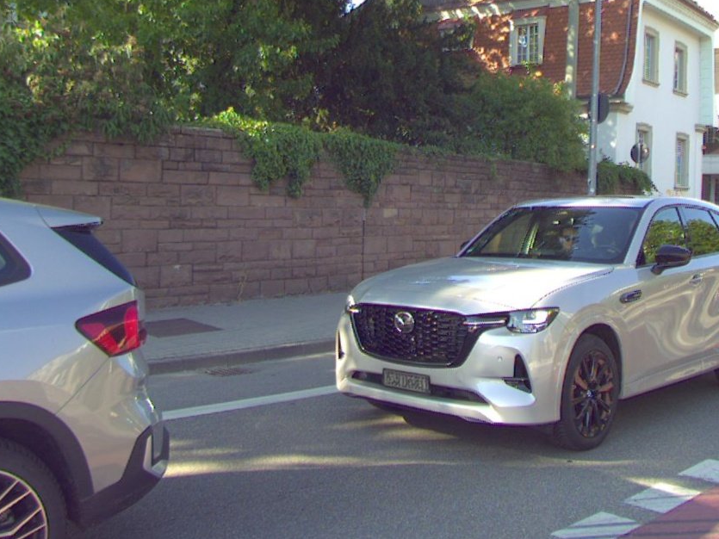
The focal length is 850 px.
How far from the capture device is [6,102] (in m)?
9.62

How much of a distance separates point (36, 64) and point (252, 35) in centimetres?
479

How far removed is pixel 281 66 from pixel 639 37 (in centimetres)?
1414

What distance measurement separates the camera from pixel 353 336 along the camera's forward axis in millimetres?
6097

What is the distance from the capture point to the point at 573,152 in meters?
19.7

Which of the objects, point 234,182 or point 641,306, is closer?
point 641,306

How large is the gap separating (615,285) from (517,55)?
76.0ft

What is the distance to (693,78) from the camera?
30.7 metres

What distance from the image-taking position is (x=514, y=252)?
6.54 metres

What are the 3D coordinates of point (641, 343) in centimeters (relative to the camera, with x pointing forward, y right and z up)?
(609, 199, -49)

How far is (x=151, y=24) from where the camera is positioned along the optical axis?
14081 millimetres

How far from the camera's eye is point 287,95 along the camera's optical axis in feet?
56.4

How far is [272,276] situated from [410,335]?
7.43 m

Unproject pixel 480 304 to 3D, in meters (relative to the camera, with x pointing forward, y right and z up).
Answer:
(5.37, 0.76, -0.21)

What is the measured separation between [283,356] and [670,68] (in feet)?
78.1

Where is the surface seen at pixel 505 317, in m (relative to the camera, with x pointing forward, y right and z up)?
(5.36, 0.91, -0.29)

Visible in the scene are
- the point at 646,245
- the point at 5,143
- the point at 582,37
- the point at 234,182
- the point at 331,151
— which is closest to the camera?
the point at 646,245

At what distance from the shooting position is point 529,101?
1955cm

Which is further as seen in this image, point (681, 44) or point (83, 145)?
point (681, 44)

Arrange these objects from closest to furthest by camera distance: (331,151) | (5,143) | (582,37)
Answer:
(5,143) → (331,151) → (582,37)

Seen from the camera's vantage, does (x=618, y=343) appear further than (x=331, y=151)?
No

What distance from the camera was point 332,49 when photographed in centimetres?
1757

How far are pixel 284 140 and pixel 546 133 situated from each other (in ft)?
28.7
